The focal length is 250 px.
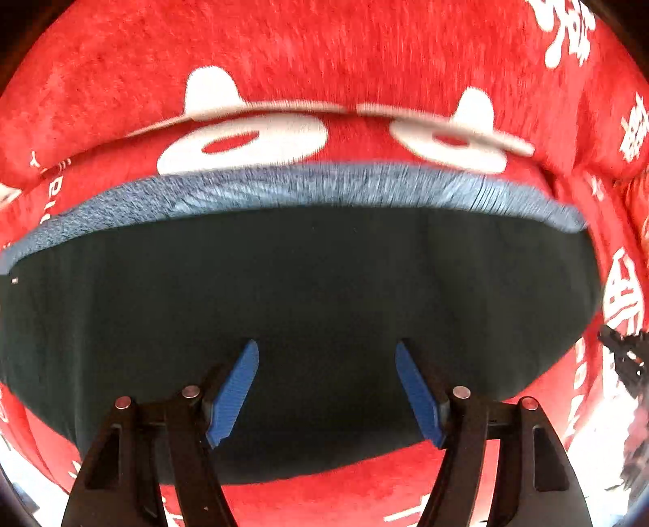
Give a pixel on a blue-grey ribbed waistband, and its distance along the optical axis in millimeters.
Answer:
(308,187), 147 millimeters

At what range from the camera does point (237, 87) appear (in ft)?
0.426

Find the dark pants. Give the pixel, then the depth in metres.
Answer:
(308, 292), 0.137 metres

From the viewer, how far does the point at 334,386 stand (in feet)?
0.418

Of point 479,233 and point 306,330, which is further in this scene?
point 479,233

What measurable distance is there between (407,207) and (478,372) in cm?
12.1

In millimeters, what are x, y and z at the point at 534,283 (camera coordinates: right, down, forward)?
(179, 7, 160)

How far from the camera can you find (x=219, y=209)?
0.462 ft

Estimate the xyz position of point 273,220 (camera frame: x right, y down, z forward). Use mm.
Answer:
(-32, -33, 143)

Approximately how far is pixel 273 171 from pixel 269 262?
0.054 m

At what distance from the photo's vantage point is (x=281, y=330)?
0.131 metres

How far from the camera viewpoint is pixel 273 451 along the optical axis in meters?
0.115

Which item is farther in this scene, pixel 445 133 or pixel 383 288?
pixel 445 133

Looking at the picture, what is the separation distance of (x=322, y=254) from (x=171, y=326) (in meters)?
0.099

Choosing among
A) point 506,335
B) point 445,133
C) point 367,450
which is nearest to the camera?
point 367,450

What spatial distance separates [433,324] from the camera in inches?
5.50

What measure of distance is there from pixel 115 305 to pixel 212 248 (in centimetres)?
7.8

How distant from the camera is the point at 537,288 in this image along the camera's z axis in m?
0.160

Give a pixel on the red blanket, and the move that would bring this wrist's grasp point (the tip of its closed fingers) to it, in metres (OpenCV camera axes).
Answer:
(325, 61), offset (-0.001, -0.179, -0.008)

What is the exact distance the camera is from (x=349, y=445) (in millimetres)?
121
